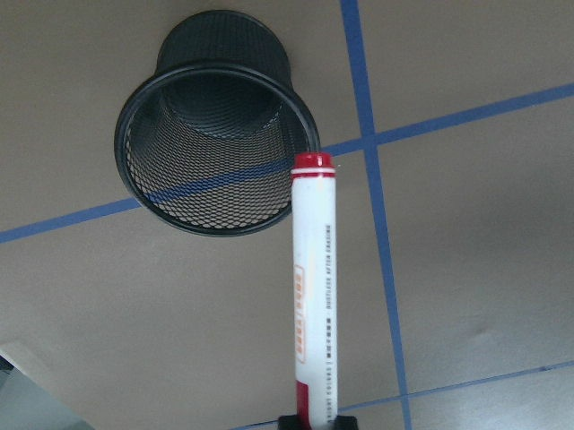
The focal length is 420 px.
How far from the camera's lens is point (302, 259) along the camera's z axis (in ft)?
0.439

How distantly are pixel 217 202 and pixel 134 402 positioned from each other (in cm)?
36.8

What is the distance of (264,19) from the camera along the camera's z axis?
0.245 metres

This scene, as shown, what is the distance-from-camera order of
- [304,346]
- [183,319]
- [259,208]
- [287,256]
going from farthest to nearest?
[183,319], [287,256], [259,208], [304,346]

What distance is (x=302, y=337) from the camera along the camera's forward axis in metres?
0.136

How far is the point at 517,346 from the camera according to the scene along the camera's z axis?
18.84 inches

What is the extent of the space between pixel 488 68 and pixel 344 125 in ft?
0.325

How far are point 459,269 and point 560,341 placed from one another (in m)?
0.204

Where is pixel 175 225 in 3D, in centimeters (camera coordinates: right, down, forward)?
(-5.5, 0.4, 20.6)

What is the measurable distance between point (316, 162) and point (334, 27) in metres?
0.154

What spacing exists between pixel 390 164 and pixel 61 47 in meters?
0.230

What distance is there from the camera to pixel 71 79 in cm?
25.8

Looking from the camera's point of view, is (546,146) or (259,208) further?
(546,146)

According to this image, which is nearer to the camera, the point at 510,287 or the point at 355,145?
the point at 355,145

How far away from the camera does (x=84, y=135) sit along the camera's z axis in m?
0.281

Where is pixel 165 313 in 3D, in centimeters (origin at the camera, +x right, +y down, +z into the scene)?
(-11.6, 9.3, 39.6)

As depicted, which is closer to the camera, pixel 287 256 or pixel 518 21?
pixel 518 21

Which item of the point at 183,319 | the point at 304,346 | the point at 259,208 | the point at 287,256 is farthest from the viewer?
the point at 183,319

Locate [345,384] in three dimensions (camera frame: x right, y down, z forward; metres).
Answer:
(0.070, 0.202, 0.499)

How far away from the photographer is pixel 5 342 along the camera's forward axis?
0.405 metres

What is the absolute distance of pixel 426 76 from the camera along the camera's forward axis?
0.273m

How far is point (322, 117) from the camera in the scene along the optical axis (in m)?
0.286

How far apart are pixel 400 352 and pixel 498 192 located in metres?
0.221
